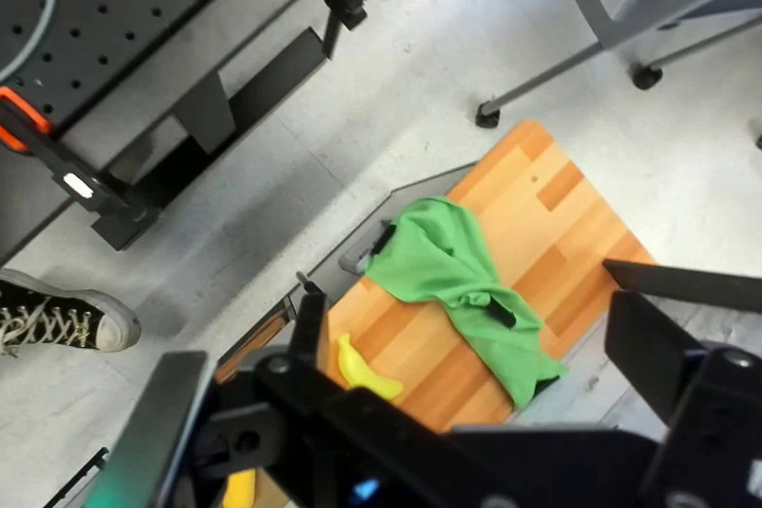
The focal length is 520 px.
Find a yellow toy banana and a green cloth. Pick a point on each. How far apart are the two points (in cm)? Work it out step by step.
Yellow toy banana: at (359, 375), depth ~ 56.2 cm
Green cloth: at (431, 265), depth ~ 56.4 cm
Offset across the image ~ 14.2 cm
Depth offset = 56.4 - 56.2 = 0.2 cm
Straight-line distance = sqrt(offset across the image**2 + depth offset**2) = sqrt(14.2**2 + 0.2**2) = 14.2 cm
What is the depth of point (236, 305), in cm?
110.7
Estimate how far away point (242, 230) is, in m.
1.107
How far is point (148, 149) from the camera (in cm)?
104.7
